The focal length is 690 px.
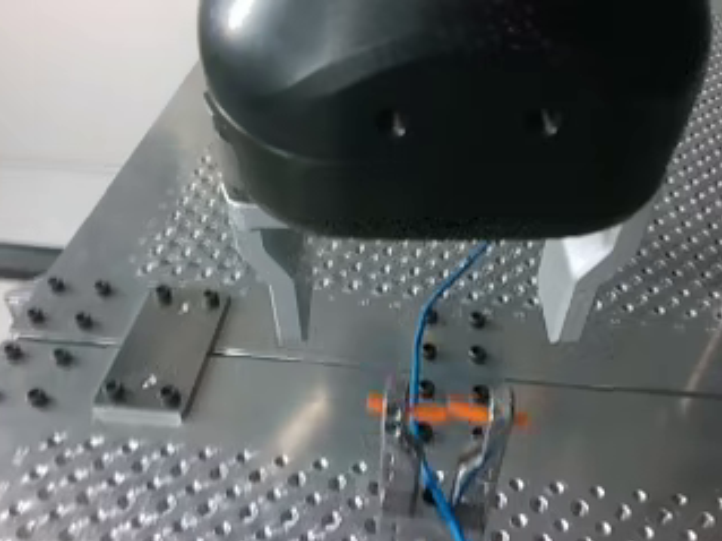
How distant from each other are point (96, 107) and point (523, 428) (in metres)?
1.593

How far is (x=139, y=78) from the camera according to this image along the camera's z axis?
1.633 meters

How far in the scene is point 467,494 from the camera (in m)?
0.197

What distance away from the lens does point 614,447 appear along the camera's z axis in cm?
36.0

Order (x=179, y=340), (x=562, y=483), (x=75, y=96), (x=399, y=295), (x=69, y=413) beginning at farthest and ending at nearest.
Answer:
(x=75, y=96), (x=399, y=295), (x=179, y=340), (x=69, y=413), (x=562, y=483)

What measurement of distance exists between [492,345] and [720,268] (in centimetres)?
18.8

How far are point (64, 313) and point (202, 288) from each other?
0.085m

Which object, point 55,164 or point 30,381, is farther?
point 55,164

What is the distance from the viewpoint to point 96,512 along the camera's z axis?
33.0 cm

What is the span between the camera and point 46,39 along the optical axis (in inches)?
62.98

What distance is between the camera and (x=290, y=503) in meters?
0.333

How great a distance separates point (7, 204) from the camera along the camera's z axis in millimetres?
1722

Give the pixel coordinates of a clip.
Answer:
[478,444]

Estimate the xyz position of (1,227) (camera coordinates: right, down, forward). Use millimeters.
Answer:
(-848, -101, 1653)

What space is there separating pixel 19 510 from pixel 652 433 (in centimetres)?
32.5

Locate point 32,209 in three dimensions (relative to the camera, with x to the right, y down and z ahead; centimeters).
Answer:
(-80.1, -14.8, 171.1)

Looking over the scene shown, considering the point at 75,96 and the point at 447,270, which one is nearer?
the point at 447,270

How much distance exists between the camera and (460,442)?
36.1cm
